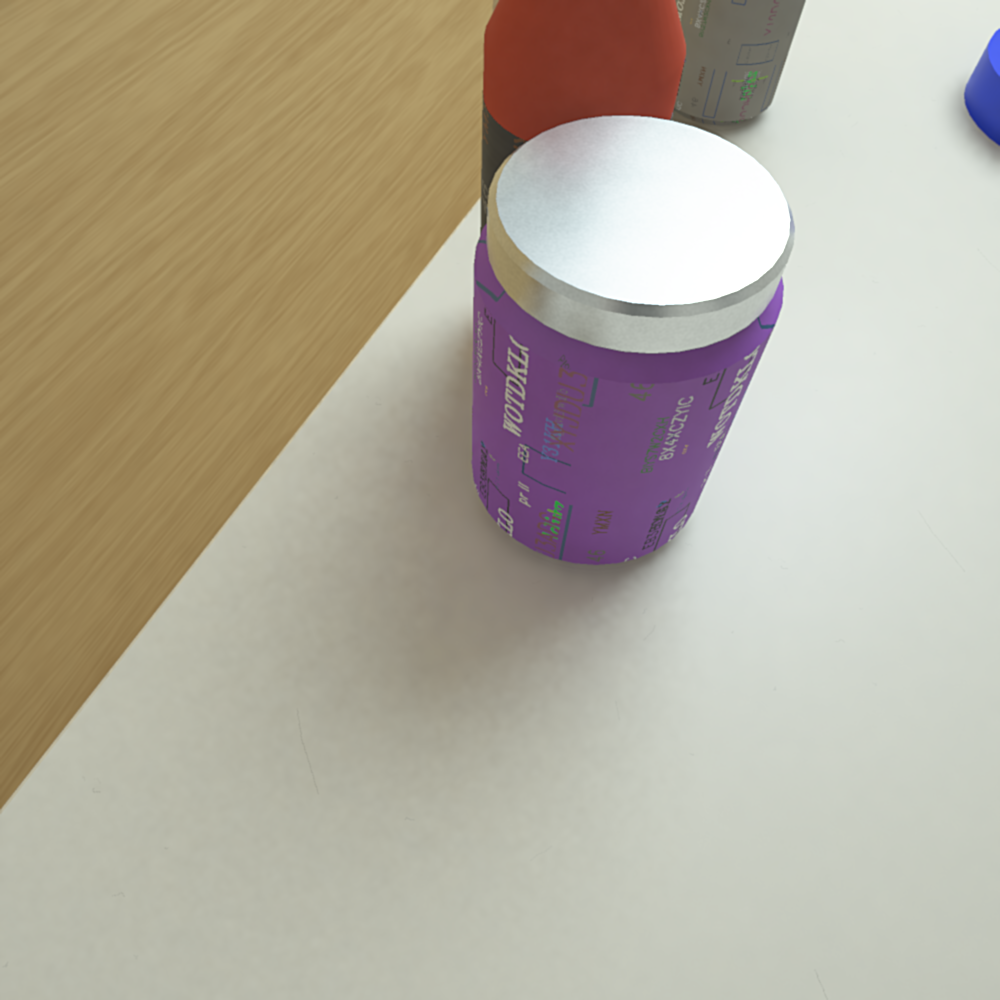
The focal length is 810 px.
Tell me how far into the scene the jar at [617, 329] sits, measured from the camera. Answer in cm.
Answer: 18.1 centimeters from the camera.
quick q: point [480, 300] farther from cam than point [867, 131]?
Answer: No.
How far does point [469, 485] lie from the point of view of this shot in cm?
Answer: I'd estimate 28.6 centimeters.
